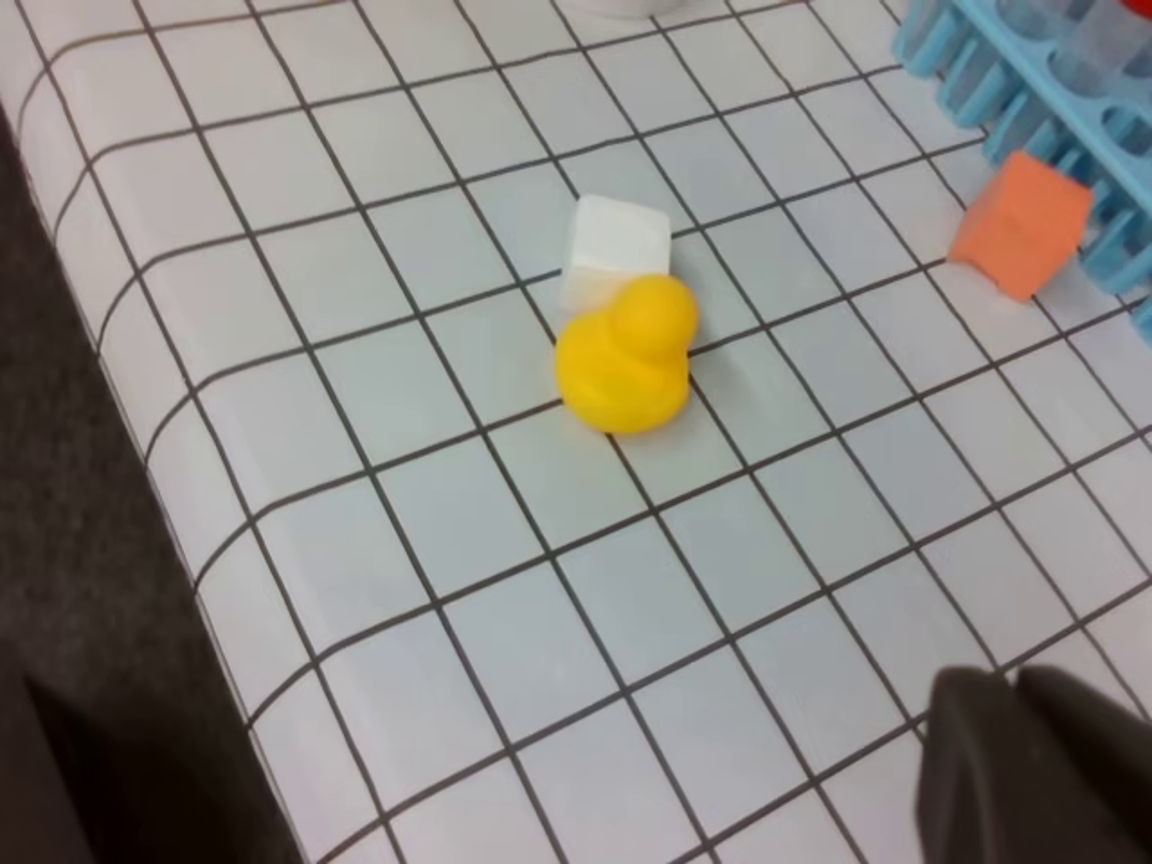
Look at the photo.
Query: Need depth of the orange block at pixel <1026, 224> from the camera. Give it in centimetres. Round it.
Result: 41 centimetres
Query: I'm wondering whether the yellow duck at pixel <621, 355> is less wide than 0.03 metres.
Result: No
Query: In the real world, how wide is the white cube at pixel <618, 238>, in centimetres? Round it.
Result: 3 centimetres
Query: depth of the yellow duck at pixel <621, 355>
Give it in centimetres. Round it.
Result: 35 centimetres
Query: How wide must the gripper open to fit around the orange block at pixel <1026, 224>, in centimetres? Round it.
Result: 4 centimetres
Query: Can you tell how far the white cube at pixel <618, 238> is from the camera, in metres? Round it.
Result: 0.37 metres
